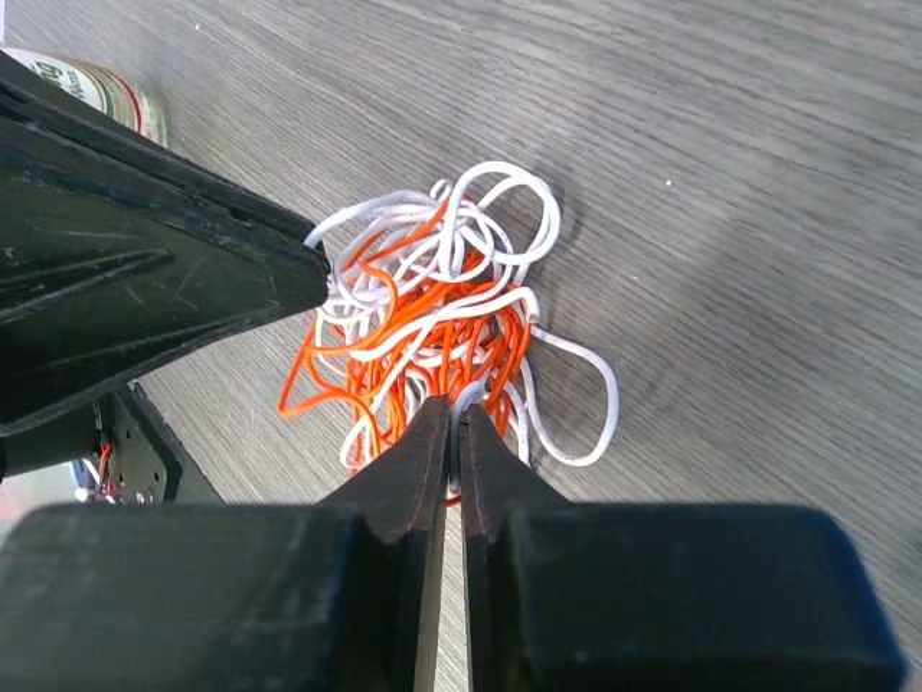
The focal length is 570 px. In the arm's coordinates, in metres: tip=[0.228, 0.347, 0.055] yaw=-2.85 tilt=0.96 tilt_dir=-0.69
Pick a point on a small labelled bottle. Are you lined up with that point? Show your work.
Small labelled bottle: at (117, 97)
Spot straight below the gripper: (524, 392)
Gap right in the picture ≈ -0.212 m
Gap up in the picture ≈ 0.120 m
Picture right, in the arm's axes = (cos(yaw), sin(yaw)) = (cos(-2.85), sin(-2.85)) = (-0.958, -0.287)
Picture up, in the arm's axes = (-sin(yaw), cos(yaw)) = (0.287, -0.958)
Move = gap right × picture right + gap up × picture up = -0.212 × (-0.958, -0.287) + 0.120 × (0.287, -0.958) = (0.238, -0.054) m
New position = tip + move = (0.228, 0.347) + (0.238, -0.054) = (0.466, 0.293) m
Distance to move = √(0.238² + (-0.054)²) = 0.244 m
Lined up (within 0.02 m)? 0.244 ≥ 0.02, so no
